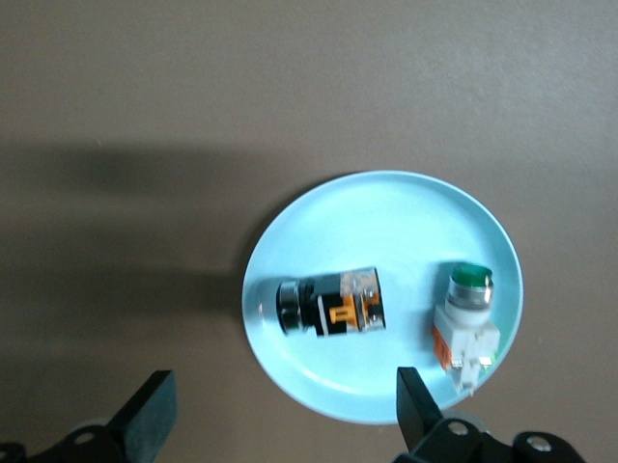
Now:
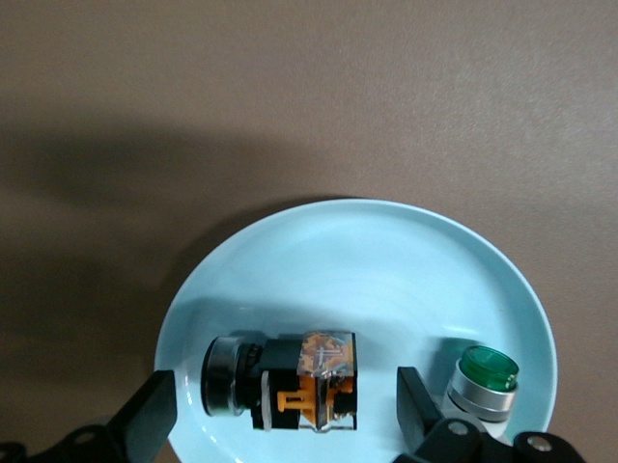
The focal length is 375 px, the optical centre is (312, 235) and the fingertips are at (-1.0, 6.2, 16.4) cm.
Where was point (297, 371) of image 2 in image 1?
[340, 294]
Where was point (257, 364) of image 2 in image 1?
[312, 293]
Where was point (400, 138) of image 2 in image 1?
[387, 125]
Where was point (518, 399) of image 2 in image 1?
[494, 293]
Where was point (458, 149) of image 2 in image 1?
[429, 126]
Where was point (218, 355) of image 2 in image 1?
[285, 294]
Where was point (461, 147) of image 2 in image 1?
[430, 124]
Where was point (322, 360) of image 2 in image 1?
[355, 285]
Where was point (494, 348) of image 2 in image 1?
[475, 262]
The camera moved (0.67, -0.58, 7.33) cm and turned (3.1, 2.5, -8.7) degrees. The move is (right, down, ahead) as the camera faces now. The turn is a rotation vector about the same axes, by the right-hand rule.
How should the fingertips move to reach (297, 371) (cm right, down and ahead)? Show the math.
In image 1: (340, 294)
Lens distortion: small
With the camera's turn undone = (340, 294) rotated by (-3.1, -2.5, 8.7) degrees = (313, 317)
Parallax in y = 317 − 371 = -54 px
Pixels from centre = 317 − 235 = 82 px
Depth = (focal length × move down − pixels from centre × move ahead) ÷ parallax = (375 × (-0.58) − 82 × 7.33) ÷ (-54) = (-217.5 − 601.06) ÷ (-54) = -818.56 ÷ (-54) = 15.2 cm
Right of the camera = (x − centre x) × depth ÷ focal length = (297 − 312) × 15.2 ÷ 375 = -0.6 cm
Down from the camera = (y − centre y) × depth ÷ focal length = (371 − 235) × 15.2 ÷ 375 = 5.5 cm
From the fingertips = (right, down, depth) − fingertips = (-0.6, 5.5, 15.2) − (-1.0, 6.2, 16.4) = (0.4, -0.7, -1.2) cm
If I closed now, would that point be between the fingertips? yes
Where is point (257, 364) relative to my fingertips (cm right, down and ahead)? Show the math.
In image 1: (312, 293)
Lens distortion: small
With the camera's turn undone = (312, 293) rotated by (-3.1, -2.5, 8.7) degrees = (285, 312)
Parallax in y = 312 − 364 = -52 px
Pixels from centre = 312 − 235 = 77 px
Depth = (focal length × move down − pixels from centre × move ahead) ÷ parallax = (375 × (-0.58) − 77 × 7.33) ÷ (-52) = (-217.5 − 564.41) ÷ (-52) = -781.91 ÷ (-52) = 15.0 cm
Right of the camera = (x − centre x) × depth ÷ focal length = (257 − 312) × 15.0 ÷ 375 = -2.2 cm
Down from the camera = (y − centre y) × depth ÷ focal length = (364 − 235) × 15.0 ÷ 375 = 5.2 cm
From the fingertips = (right, down, depth) − fingertips = (-2.2, 5.2, 15.0) − (-1.0, 6.2, 16.4) = (-1.2, -1.0, -1.4) cm
If I closed now, would that point be between the fingertips? maybe
